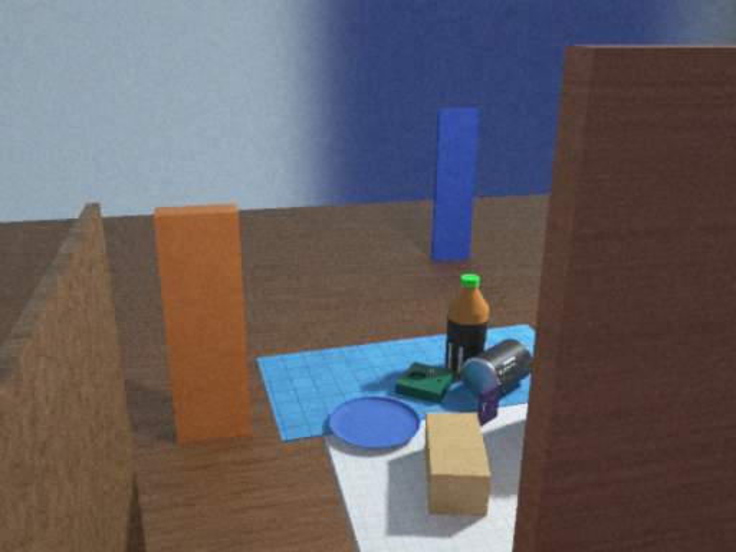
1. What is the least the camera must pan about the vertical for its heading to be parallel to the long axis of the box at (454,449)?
2 deg
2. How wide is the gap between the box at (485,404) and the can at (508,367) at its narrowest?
18 mm
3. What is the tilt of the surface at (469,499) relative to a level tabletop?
90 deg
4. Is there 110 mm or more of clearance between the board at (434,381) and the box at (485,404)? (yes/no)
No
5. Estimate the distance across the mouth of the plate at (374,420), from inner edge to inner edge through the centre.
137 mm
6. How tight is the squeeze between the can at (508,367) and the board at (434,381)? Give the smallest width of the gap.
22 mm
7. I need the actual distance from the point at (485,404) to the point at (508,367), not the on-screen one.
95 mm
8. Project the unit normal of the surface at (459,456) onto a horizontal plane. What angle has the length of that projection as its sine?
0 deg
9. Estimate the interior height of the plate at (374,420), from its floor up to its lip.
8 mm
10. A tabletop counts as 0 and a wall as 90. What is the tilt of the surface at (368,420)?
0 deg
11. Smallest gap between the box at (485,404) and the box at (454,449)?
61 mm
